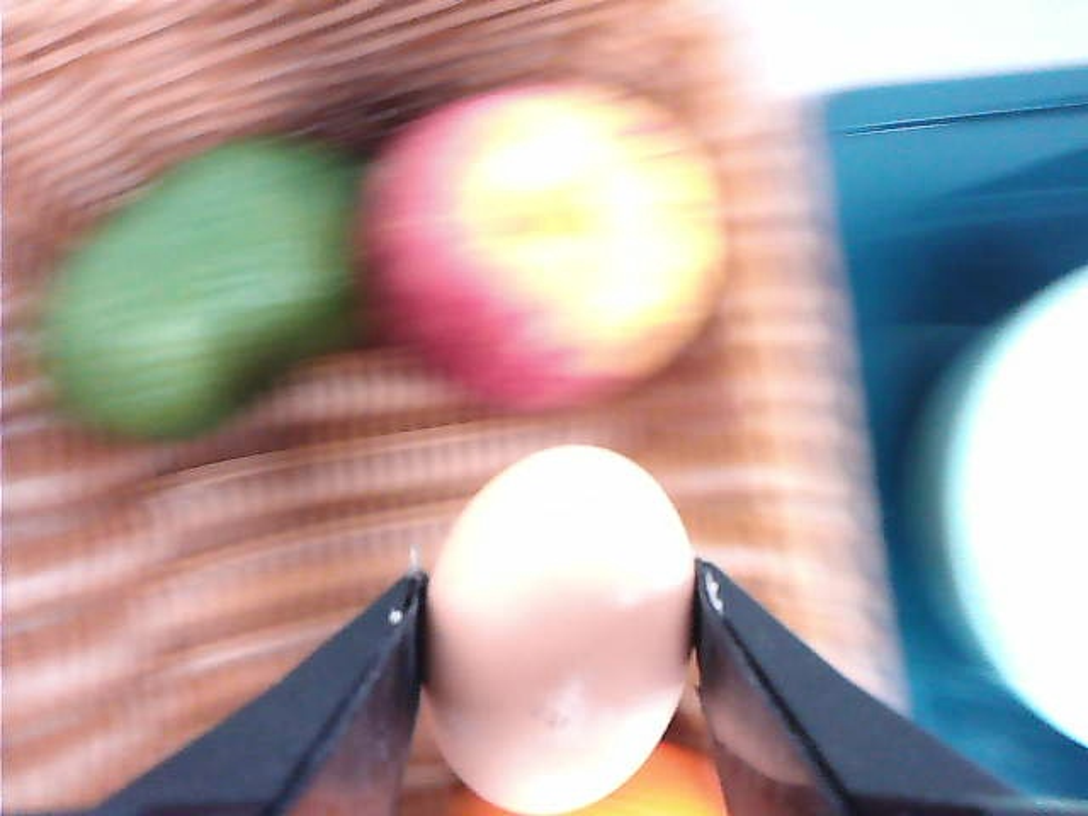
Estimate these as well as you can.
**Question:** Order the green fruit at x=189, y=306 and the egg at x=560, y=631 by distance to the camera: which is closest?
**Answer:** The egg, it seems.

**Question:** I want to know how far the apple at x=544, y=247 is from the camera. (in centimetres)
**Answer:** Looks like 15.5 centimetres.

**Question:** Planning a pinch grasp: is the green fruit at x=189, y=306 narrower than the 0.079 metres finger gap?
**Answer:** Yep.

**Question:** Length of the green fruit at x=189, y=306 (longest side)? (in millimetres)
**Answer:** Maybe 78 millimetres.

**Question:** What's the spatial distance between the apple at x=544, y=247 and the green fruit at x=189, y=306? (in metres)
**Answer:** Just about 0.074 metres.

